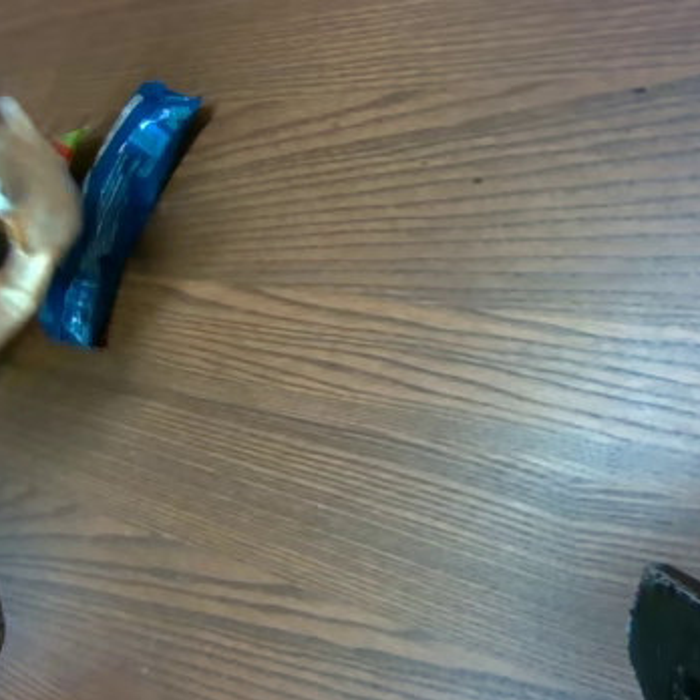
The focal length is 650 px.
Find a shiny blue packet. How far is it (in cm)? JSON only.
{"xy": [137, 159], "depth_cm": 42.8}
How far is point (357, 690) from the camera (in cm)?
33.5
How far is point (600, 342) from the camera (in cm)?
30.1
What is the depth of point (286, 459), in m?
0.374
